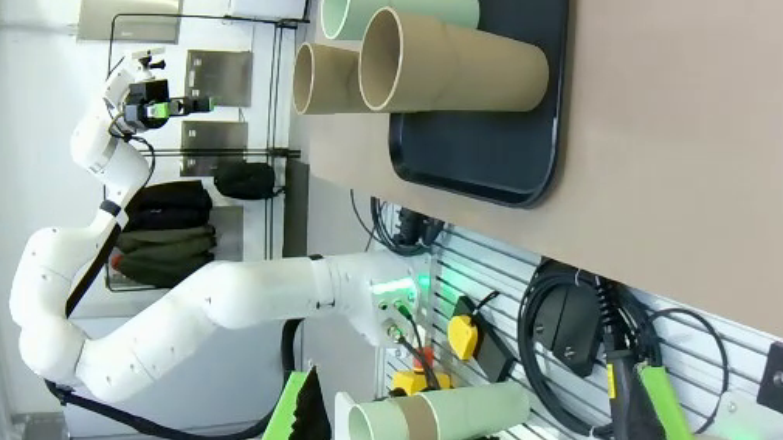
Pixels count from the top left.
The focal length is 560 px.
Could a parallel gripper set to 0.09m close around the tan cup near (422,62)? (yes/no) Yes
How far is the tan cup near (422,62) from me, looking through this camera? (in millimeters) 423mm from the camera.
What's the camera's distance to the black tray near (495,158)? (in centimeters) That's 58.1cm.
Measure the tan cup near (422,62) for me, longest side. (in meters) 0.170m end to end.
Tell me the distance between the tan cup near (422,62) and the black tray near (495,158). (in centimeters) roughly 18.1cm
